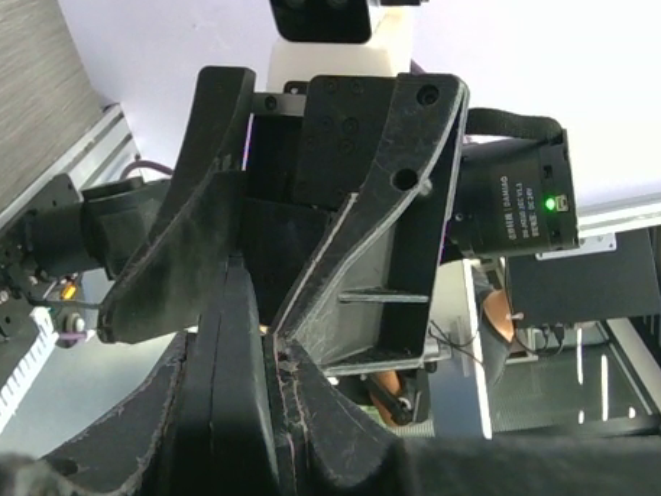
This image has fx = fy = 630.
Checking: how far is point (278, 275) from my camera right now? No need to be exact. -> 24 centimetres.
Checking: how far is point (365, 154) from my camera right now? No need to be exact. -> 24 centimetres.
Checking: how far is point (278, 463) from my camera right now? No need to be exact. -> 8 centimetres.
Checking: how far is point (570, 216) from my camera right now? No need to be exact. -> 29 centimetres.
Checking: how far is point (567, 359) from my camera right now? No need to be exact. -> 540 centimetres.
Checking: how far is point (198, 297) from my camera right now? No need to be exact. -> 22 centimetres.
